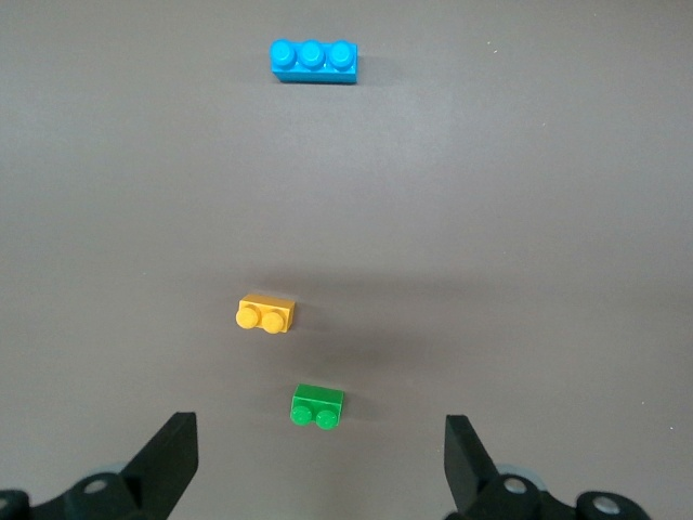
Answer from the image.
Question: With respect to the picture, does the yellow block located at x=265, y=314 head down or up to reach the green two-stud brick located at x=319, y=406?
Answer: down

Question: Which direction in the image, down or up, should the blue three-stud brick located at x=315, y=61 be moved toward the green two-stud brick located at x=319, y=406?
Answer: down

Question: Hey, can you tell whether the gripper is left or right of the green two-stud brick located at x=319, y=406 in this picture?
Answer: right

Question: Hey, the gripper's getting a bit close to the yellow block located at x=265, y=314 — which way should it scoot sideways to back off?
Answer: right

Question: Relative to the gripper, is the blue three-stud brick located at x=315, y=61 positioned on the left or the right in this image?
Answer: left

